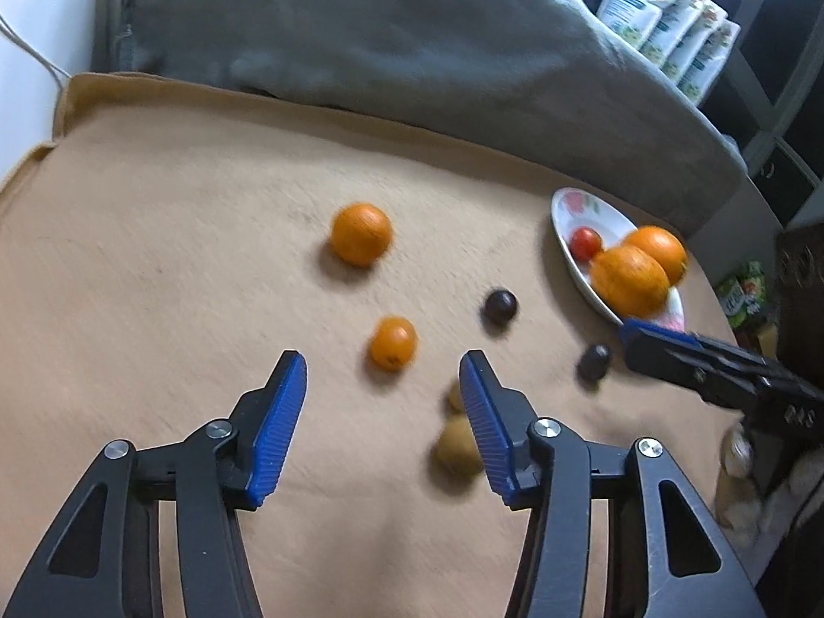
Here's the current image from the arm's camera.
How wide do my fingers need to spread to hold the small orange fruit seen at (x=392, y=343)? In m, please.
roughly 0.023 m
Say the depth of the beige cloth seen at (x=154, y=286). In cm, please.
16.0 cm.
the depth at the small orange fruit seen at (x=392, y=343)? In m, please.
Roughly 0.171 m from the viewpoint.
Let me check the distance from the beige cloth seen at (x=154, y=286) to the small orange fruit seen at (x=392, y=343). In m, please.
I get 0.124 m.
